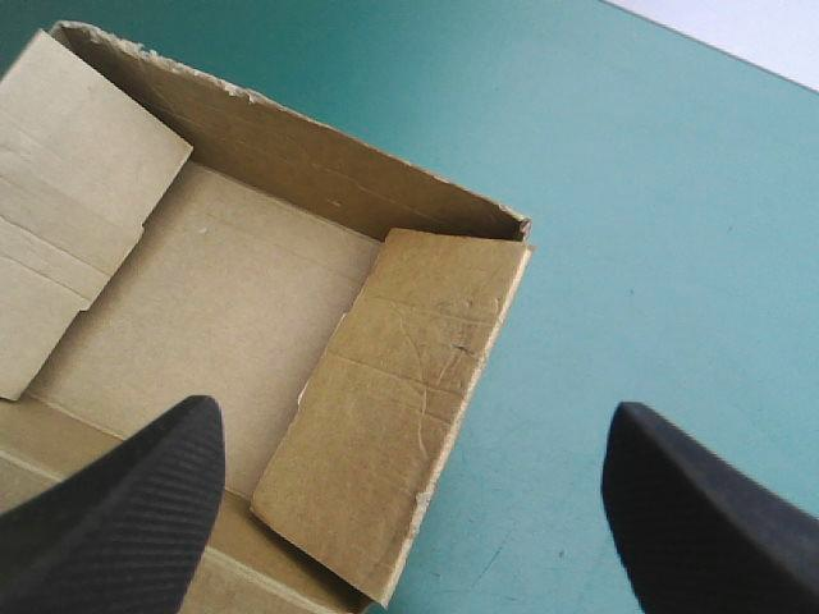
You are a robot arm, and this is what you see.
(1) Operator check: the box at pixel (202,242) left or right of TCP?
Solution: left
